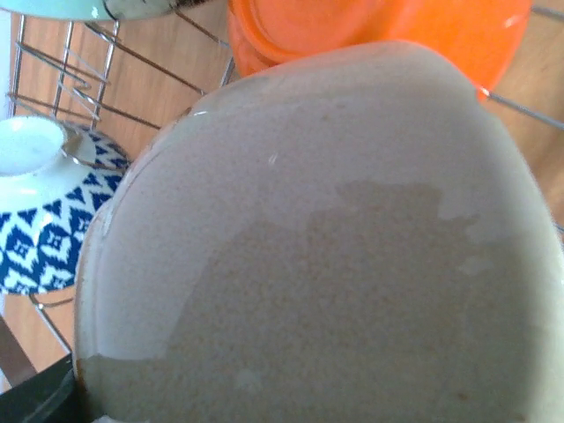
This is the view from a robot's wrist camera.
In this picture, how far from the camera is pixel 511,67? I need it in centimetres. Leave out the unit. 14.6
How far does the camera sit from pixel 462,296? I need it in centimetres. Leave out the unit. 5.3
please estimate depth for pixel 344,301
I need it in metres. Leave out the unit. 0.055
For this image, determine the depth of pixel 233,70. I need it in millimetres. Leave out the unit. 223
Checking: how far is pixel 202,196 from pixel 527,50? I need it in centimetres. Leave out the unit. 15.6
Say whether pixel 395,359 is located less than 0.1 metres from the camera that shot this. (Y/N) Y
